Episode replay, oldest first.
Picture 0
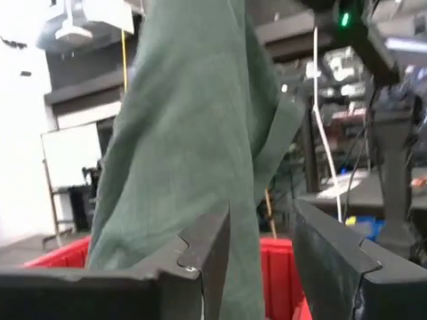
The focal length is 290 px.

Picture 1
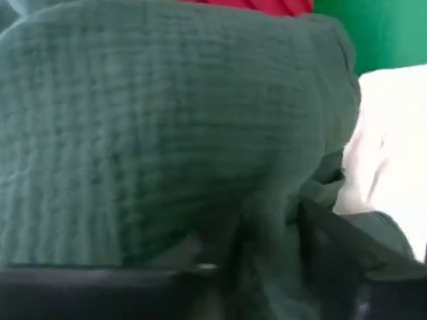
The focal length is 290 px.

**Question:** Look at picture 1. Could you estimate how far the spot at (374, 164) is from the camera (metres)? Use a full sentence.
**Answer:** Looking through the camera, the spot at (374, 164) is about 0.22 meters away.

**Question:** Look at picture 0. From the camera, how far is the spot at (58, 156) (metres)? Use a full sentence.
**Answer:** In camera coordinates, the spot at (58, 156) has a depth of 4.61 meters.

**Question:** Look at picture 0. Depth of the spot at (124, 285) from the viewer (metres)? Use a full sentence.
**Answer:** Measured from the camera, the spot at (124, 285) is 0.04 meters away.

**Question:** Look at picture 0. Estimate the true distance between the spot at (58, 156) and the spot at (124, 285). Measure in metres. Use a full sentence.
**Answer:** The 3D distance between the spot at (58, 156) and the spot at (124, 285) comes to 5.17 meters.

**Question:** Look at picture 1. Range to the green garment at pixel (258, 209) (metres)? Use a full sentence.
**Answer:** The green garment at pixel (258, 209) appears at a camera distance of 0.09 meters.

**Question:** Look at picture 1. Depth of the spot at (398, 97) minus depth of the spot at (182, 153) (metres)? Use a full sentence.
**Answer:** How much farther the spot at (398, 97) is than the spot at (182, 153) from the camera: 0.13 meters.

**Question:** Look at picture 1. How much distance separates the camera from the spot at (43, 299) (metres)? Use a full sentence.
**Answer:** The z-distance from the camera to the spot at (43, 299) is 0.04 meters.

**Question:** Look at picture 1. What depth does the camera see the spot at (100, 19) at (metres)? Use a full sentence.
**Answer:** Looking through the camera, the spot at (100, 19) is about 0.09 meters away.

